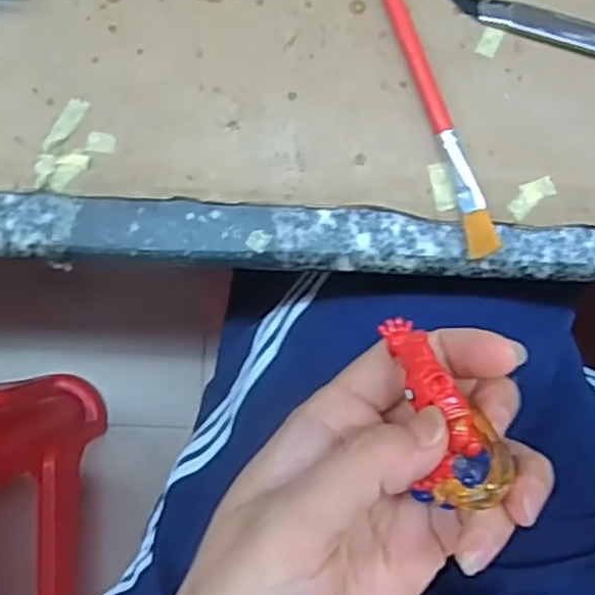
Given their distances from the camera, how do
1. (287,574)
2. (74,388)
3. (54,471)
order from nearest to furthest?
(287,574) → (54,471) → (74,388)

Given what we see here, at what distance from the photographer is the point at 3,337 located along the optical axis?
110.0 cm

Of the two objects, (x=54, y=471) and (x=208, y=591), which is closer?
(x=208, y=591)

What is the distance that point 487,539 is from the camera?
0.668ft

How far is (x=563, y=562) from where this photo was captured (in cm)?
37.4

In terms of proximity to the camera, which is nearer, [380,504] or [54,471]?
[380,504]

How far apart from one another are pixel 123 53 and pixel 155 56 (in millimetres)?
13

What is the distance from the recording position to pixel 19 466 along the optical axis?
0.842 m

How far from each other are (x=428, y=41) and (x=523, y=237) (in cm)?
8.7

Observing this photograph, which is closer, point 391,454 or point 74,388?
point 391,454

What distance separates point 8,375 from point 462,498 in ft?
3.375

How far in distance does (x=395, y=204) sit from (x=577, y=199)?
71 millimetres

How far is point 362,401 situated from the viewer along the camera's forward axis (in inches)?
8.71

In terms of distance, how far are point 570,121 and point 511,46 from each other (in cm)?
3.8

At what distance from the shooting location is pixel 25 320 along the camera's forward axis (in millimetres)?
1096

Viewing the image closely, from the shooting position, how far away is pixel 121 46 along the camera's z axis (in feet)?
0.944

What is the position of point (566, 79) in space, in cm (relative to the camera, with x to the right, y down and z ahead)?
(10.8, -8.7, 27.9)

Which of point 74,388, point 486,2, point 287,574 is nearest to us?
point 287,574

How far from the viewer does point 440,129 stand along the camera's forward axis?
0.275 metres

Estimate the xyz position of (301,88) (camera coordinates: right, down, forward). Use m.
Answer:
(0.002, -0.083, 0.282)

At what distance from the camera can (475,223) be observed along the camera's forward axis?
27.3 centimetres

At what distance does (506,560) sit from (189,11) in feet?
1.003

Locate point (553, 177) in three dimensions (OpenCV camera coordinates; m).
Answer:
(0.101, -0.047, 0.277)
